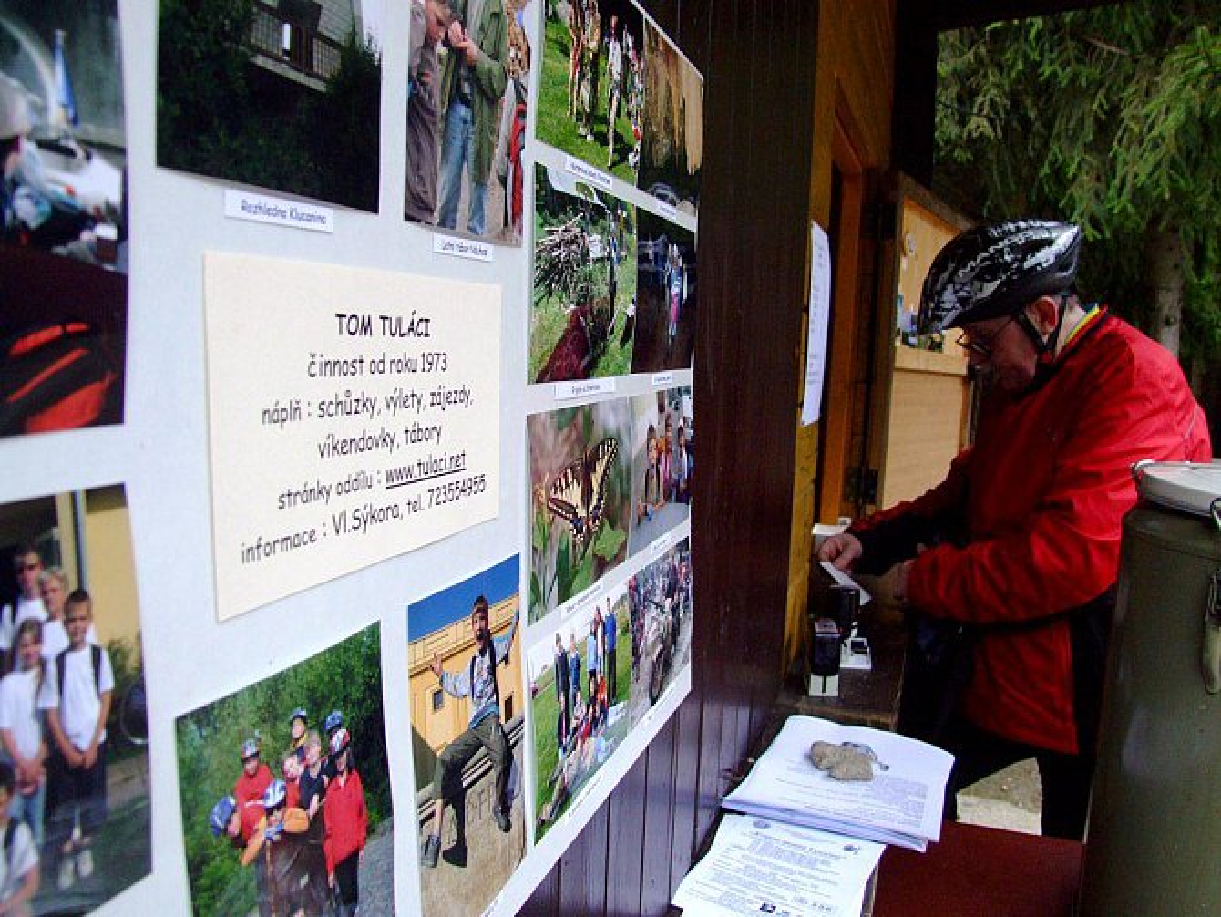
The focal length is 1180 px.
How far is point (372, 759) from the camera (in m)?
0.574
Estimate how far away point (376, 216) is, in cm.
55.2
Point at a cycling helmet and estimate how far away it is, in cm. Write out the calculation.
Location: (997, 272)
Edges: (921, 305), (1079, 237)
Apparent size = √((1079 - 921)² + (305 - 237)²) = 172 px
True size ≈ 24.7 cm
Depth = focal length × true size / apparent size = 1180 × 24.7 / 172 = 169.5 cm
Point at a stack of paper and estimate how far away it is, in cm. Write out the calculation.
Location: (850, 801)
Edges: (748, 775), (943, 793)
Apparent size = √((943 - 748)² + (793 - 775)²) = 196 px
True size ≈ 21.7 cm
Depth = focal length × true size / apparent size = 1180 × 21.7 / 196 = 130.6 cm
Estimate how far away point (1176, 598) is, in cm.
102.6
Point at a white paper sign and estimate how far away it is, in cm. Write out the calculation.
Location: (343, 420)
Edges: (230, 617), (405, 274)
Apparent size = √((405 - 230)² + (617 - 274)²) = 385 px
True size ≈ 17.4 cm
Depth = focal length × true size / apparent size = 1180 × 17.4 / 385 = 53.3 cm
